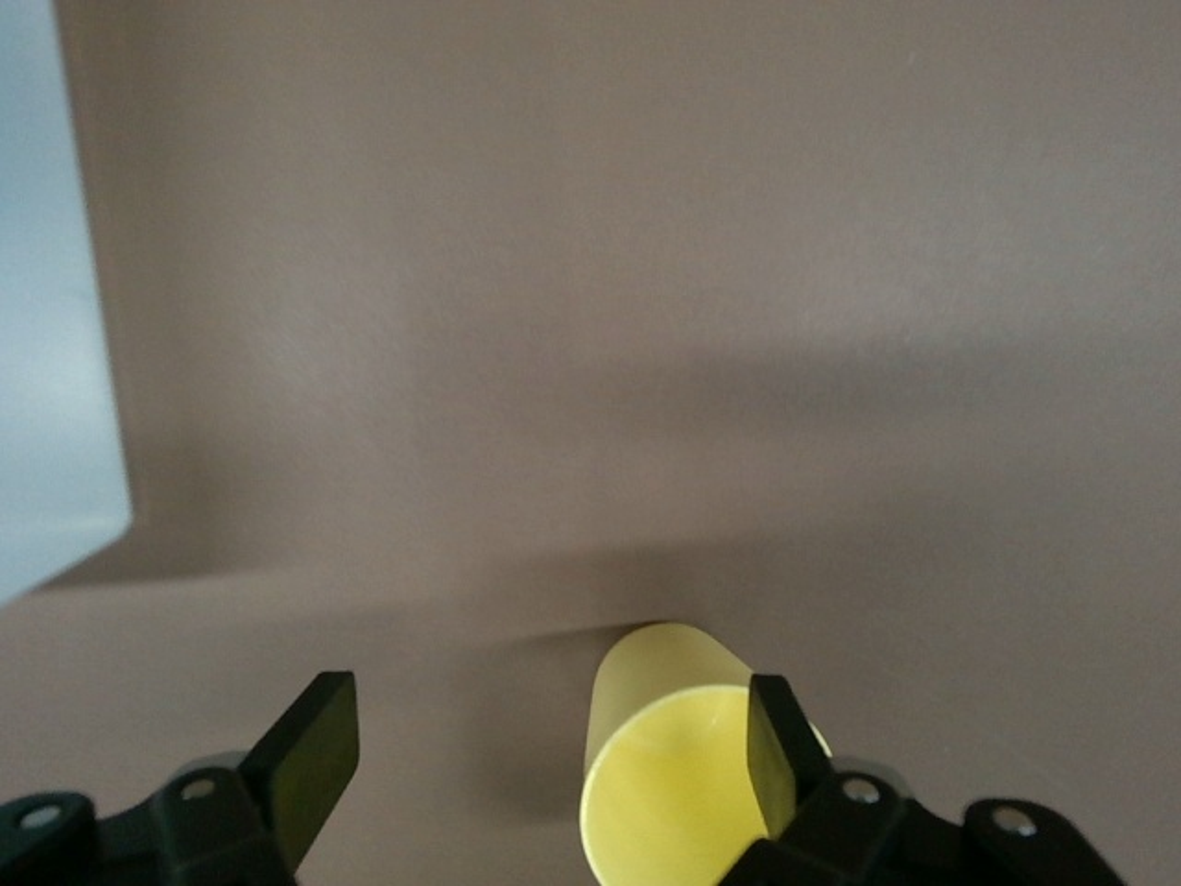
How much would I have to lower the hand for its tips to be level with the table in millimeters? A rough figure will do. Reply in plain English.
The tool tip's height over the table is 109 mm.
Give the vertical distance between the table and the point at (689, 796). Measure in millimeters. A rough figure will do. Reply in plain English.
The point at (689, 796) is 29 mm above the table.
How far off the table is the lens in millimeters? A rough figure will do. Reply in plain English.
The lens's height over the table is 266 mm.
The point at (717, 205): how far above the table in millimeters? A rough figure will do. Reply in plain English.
Relative to the table, the height of the point at (717, 205) is 0 mm.
